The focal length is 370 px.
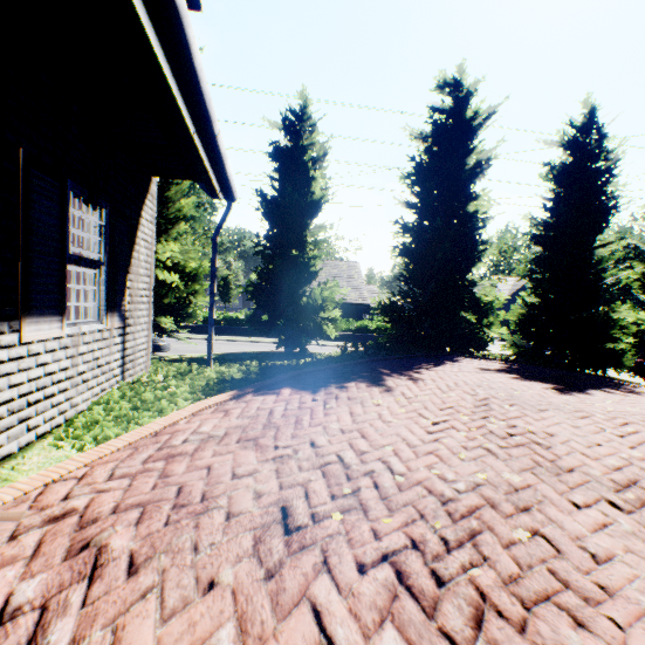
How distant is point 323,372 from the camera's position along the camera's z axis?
7076 millimetres

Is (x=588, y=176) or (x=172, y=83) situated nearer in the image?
(x=172, y=83)

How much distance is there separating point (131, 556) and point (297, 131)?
13.5 metres

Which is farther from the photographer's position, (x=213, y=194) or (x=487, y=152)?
(x=487, y=152)

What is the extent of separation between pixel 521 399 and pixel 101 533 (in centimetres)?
562

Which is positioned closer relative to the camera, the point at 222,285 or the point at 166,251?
the point at 166,251

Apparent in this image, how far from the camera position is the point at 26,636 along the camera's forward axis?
1.53 meters

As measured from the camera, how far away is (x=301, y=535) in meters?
2.31

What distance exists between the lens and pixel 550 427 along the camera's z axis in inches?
178

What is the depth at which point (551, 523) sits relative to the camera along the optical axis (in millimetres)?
2575

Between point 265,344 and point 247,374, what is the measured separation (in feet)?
65.2

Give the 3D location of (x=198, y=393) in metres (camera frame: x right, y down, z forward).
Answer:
(-1.79, 1.04, 5.33)

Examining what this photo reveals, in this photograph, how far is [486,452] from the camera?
3722 mm

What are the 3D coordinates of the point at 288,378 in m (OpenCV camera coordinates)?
(-0.58, 0.97, 6.37)

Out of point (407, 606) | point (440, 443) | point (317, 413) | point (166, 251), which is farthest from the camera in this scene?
point (166, 251)

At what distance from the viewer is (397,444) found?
381 centimetres

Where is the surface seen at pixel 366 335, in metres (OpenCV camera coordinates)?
(3.78, 1.17, 32.03)

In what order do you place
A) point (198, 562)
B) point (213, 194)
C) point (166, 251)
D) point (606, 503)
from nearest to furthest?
point (198, 562) < point (606, 503) < point (213, 194) < point (166, 251)

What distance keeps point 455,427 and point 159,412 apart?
141 inches

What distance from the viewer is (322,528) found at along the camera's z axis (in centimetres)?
239

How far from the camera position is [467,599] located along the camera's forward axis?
1885mm

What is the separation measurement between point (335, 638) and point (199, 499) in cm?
140

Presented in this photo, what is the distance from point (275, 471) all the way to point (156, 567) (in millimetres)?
1251
